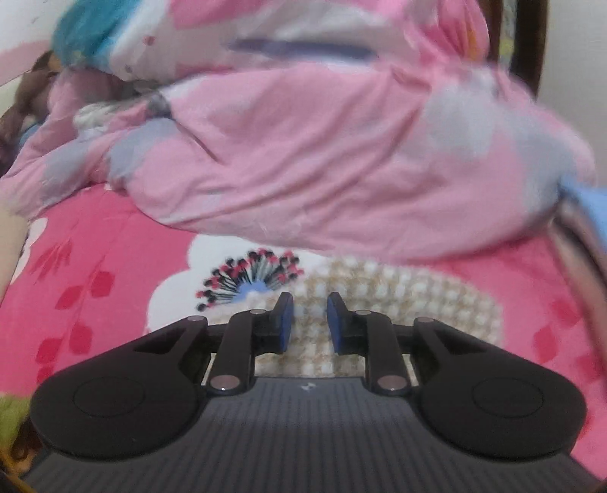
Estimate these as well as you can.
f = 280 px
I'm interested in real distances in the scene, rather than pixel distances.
- Report the point-to-point distance between the point at 110,299 and the point at 159,24.
- Roughly 48.9 centimetres.
- How much further from the camera does the point at 77,204 appear to be than the point at 181,232?
- Roughly 8.7 centimetres.
- Report the point-to-point distance between the point at 77,204 and the point at 181,232.
- Roughly 32.4 centimetres.
- I'd like the distance from the camera to the point at 159,24.
- Roughly 37.4 centimetres.
- What's the depth to the point at 222,244?
- Roughly 34.1 centimetres.
